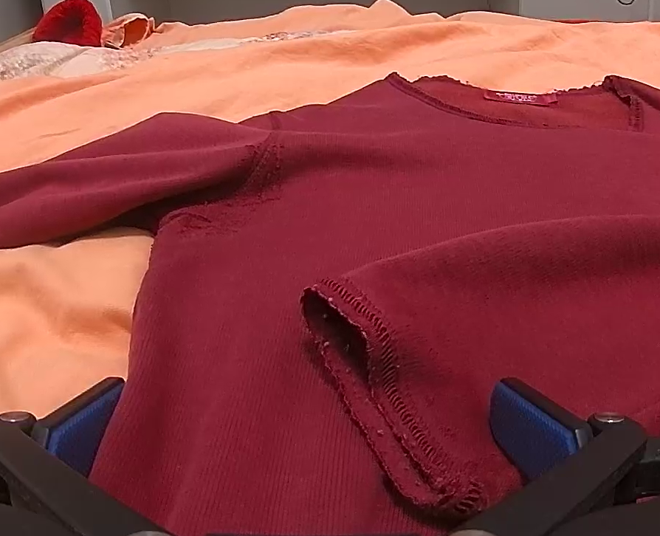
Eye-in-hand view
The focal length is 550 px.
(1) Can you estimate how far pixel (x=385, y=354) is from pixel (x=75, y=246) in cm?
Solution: 17.1
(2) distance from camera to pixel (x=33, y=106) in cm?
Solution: 52.2
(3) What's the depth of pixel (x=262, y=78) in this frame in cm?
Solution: 53.3
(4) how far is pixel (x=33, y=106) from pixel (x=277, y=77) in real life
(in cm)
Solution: 26.7
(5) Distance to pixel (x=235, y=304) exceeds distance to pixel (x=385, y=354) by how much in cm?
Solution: 4.2
